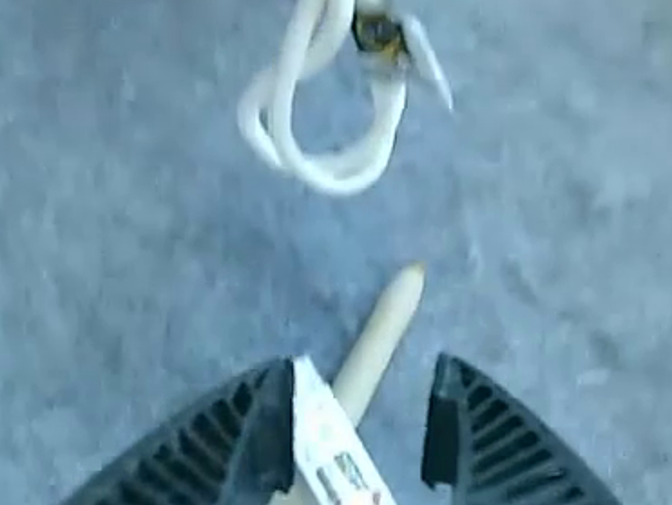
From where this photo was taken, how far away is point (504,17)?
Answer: 298 mm.
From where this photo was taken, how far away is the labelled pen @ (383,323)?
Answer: 231 mm.
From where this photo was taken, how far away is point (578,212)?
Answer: 257 mm.
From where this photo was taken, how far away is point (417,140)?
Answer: 268 mm.
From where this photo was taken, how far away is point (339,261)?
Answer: 245 mm.
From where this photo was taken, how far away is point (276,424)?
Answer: 120 mm.
